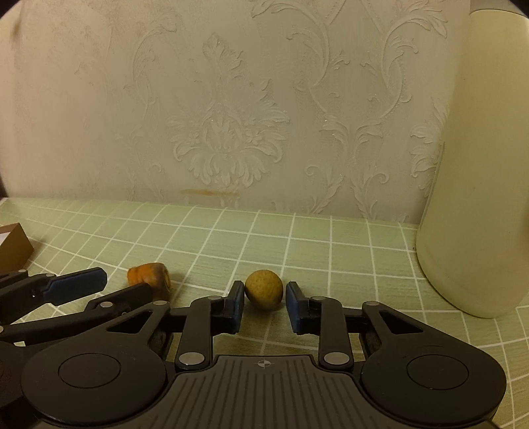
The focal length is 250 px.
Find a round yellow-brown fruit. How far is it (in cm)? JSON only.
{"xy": [264, 289], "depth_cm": 13.8}
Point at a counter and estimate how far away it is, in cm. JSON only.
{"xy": [331, 238], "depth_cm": 22.5}
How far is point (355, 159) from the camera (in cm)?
23.3
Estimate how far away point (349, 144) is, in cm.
22.6
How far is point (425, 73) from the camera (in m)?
0.160
